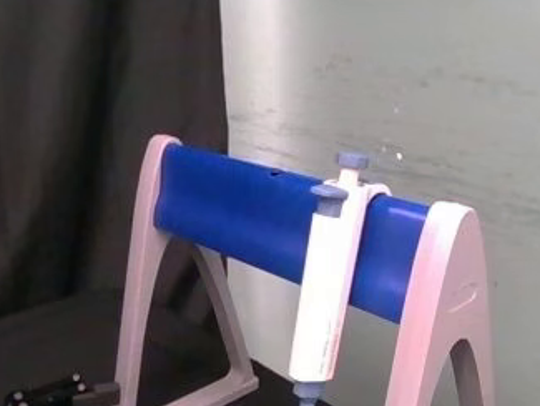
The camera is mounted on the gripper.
The spot at pixel (x=191, y=49) — depth?
A. 159 cm B. 55 cm C. 94 cm
C. 94 cm
What depth does the camera see the spot at pixel (x=306, y=391) at?
A. 39 cm B. 28 cm
A. 39 cm
Can you see whether the spot at pixel (x=489, y=132) or the spot at pixel (x=268, y=70) is farther from the camera?
A. the spot at pixel (x=268, y=70) B. the spot at pixel (x=489, y=132)
A. the spot at pixel (x=268, y=70)
Which one is more distant from the lens: the spot at pixel (x=180, y=393) or the spot at pixel (x=482, y=212)?
A. the spot at pixel (x=482, y=212) B. the spot at pixel (x=180, y=393)
A. the spot at pixel (x=482, y=212)
Give the 3D distance separating the spot at pixel (x=306, y=391) and the spot at pixel (x=482, y=212).
A. 32 cm B. 49 cm
B. 49 cm
Depth of the spot at pixel (x=148, y=395) from the viewer?
A. 39 cm B. 22 cm C. 68 cm
C. 68 cm
how far away is the spot at pixel (x=148, y=395) from the spot at pixel (x=180, y=393)
A. 1 cm B. 3 cm C. 2 cm
B. 3 cm
